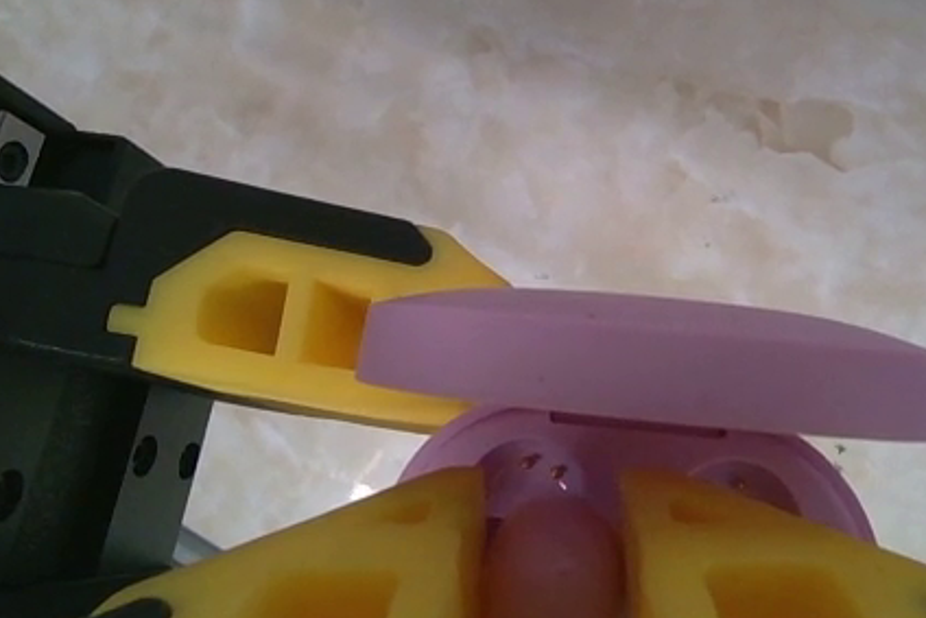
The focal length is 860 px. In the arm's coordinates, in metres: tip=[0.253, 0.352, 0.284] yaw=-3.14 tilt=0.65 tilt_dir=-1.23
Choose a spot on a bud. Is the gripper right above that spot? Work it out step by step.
Bud: at (551, 590)
Going straight down, the gripper lands at: (552, 508)
Error right in the picture: about 0.002 m
Error up in the picture: about -0.005 m
Picture right, in the arm's axes = (cos(yaw), sin(yaw)) = (cos(-3.14), sin(-3.14)) = (-1.000, -0.002)
Picture up, in the arm's axes = (-sin(yaw), cos(yaw)) = (0.002, -1.000)
Move = error right * picture right + error up * picture up = 0.002 * (-1.000, -0.002) + (-0.005) * (0.002, -1.000) = (-0.002, 0.005) m
New position = tip + move = (0.253, 0.352) + (-0.002, 0.005) = (0.251, 0.357) m
Length of the move = sqrt((-0.002)^2 + 0.005^2) = 0.005 m
Lined up (within 0.02 m)? 0.005 < 0.02, so yes
